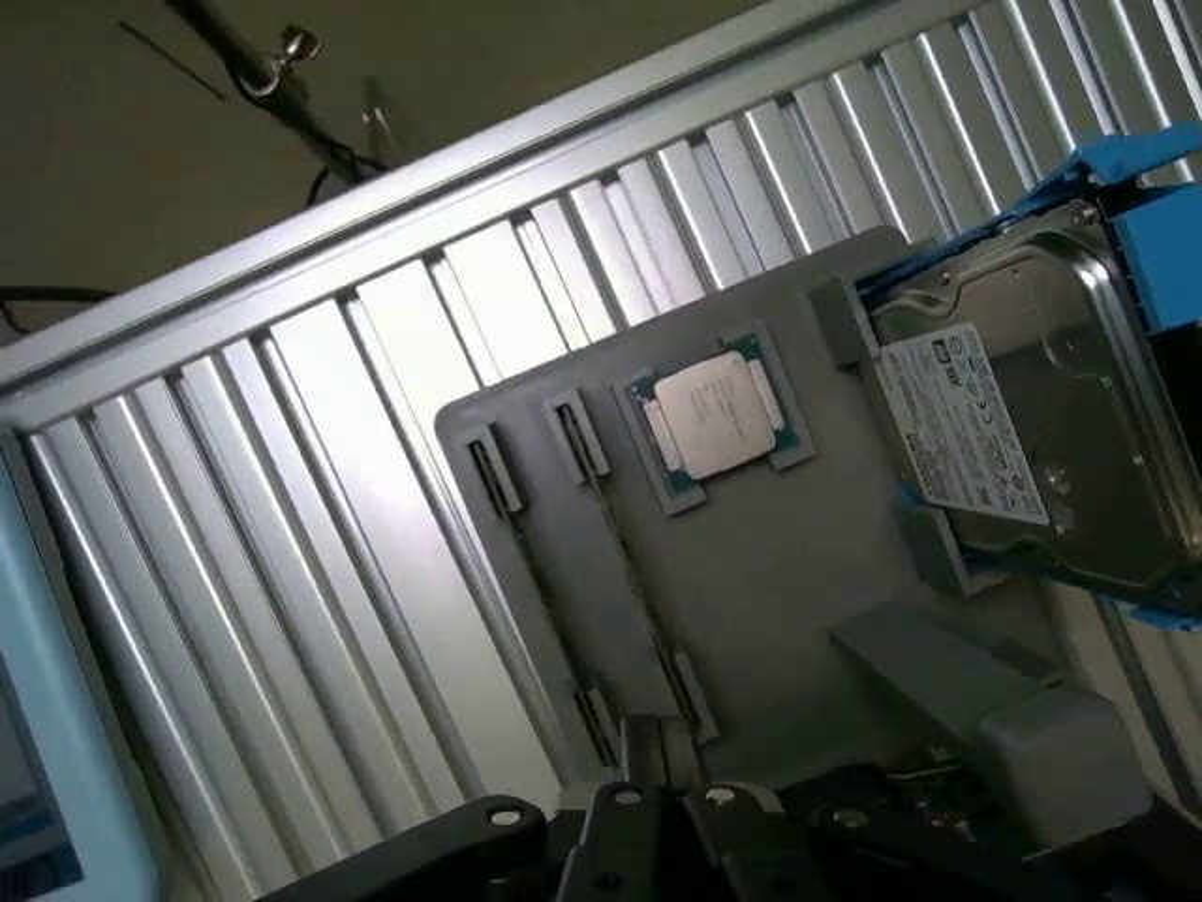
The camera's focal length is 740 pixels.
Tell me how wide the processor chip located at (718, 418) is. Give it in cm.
4.4 cm
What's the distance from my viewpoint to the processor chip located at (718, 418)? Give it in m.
0.288 m
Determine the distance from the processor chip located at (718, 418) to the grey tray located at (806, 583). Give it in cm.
7.9 cm
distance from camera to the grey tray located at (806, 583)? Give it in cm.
30.3 cm
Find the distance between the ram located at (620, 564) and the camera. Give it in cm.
30.1 cm
